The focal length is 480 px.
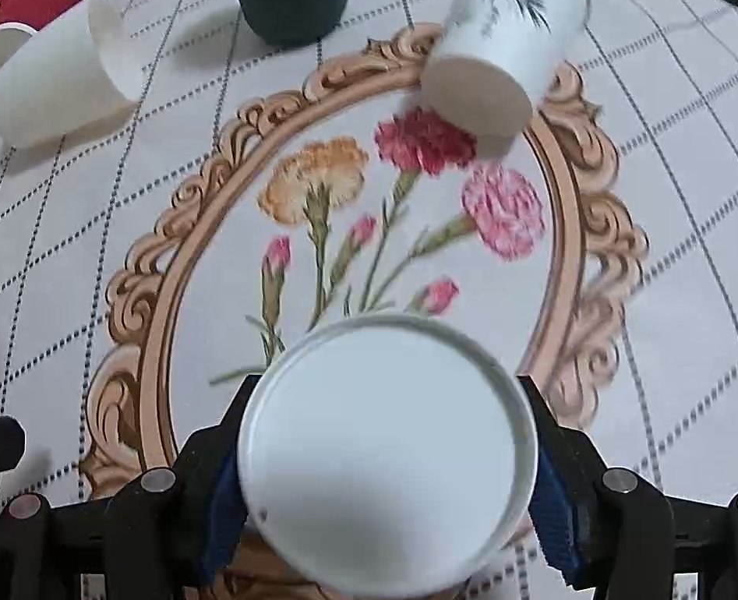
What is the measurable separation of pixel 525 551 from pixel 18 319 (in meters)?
0.25

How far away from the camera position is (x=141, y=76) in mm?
267

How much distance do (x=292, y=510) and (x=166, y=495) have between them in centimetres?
2.4

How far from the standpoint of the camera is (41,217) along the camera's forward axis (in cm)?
22.3

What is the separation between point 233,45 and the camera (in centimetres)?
26.8

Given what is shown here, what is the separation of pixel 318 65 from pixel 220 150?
77 mm

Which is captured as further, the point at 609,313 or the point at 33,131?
the point at 33,131

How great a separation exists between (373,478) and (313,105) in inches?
8.01

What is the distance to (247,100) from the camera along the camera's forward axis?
242 mm

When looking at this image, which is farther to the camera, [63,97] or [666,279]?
[63,97]

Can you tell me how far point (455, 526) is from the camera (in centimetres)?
8.1

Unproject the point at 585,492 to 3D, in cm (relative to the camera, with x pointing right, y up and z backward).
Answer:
(3.7, -3.4, -7.3)

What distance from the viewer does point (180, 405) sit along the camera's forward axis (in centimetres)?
17.7

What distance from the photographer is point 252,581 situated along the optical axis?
14.8 centimetres

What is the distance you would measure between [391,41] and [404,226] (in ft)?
0.43

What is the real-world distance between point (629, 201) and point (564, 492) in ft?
0.54

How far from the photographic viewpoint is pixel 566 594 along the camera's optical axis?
13.2 centimetres

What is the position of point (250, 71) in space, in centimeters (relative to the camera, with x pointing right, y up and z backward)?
(-7.1, 13.3, -25.4)

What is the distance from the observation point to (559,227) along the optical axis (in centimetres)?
19.2

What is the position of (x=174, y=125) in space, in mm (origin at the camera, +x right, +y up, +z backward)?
(-111, 96, -241)

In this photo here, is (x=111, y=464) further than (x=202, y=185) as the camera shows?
No
